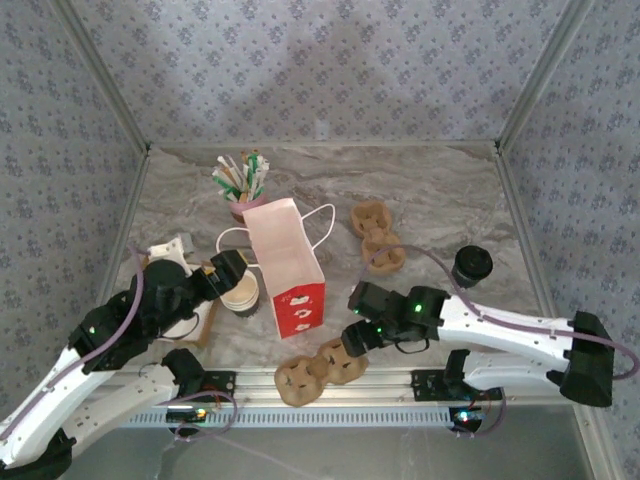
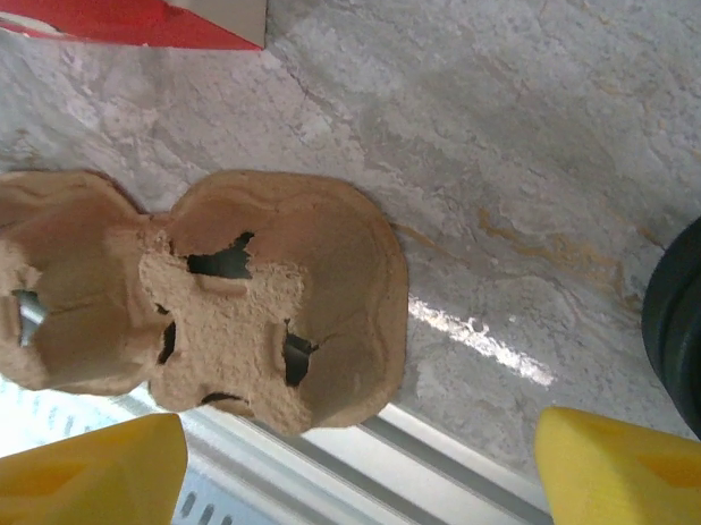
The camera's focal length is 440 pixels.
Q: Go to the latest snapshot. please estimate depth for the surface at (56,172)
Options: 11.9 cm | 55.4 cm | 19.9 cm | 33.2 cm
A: 19.9 cm
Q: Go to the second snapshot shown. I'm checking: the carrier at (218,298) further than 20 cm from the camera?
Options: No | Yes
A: No
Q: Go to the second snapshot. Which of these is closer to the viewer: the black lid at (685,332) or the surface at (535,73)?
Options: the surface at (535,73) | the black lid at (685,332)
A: the black lid at (685,332)
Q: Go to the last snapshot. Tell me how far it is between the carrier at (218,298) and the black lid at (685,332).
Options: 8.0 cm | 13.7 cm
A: 13.7 cm
